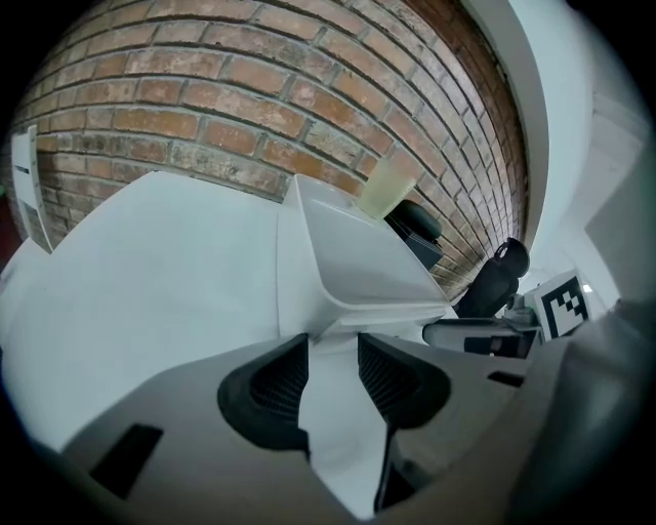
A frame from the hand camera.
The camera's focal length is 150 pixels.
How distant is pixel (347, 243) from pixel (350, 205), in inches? 4.9 inches
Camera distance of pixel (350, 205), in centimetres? 24.3 centimetres
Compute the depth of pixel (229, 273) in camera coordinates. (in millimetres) 148 millimetres
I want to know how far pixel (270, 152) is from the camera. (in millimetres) 243 millimetres
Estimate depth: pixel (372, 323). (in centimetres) 10.2 centimetres
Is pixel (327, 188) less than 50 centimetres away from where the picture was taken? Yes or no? yes
